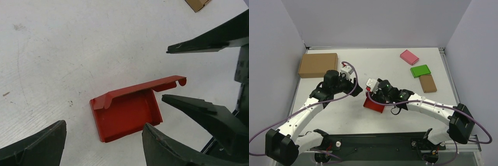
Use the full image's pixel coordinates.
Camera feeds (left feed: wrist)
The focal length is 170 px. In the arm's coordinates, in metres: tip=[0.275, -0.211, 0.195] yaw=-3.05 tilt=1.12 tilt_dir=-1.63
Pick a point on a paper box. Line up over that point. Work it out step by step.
Paper box: pixel (125, 115)
Going straight down, the gripper lands at: (79, 134)
Error right in the image: about 0.093 m
Error up in the image: about 0.042 m
Image right, in the arm's axes = (cos(yaw), sin(yaw)) = (cos(-3.05), sin(-3.05)) = (-0.996, -0.091)
Image up, in the arm's axes = (-sin(yaw), cos(yaw)) = (0.091, -0.996)
Move = error right * image right + error up * image up = 0.093 * (-0.996, -0.091) + 0.042 * (0.091, -0.996) = (-0.089, -0.050) m
Target = tip + move = (0.275, -0.211) + (-0.089, -0.050) = (0.186, -0.261) m
Distance to move = sqrt((-0.089)^2 + (-0.050)^2) = 0.102 m
Already lined up (within 0.02 m)? 0.102 >= 0.02, so no
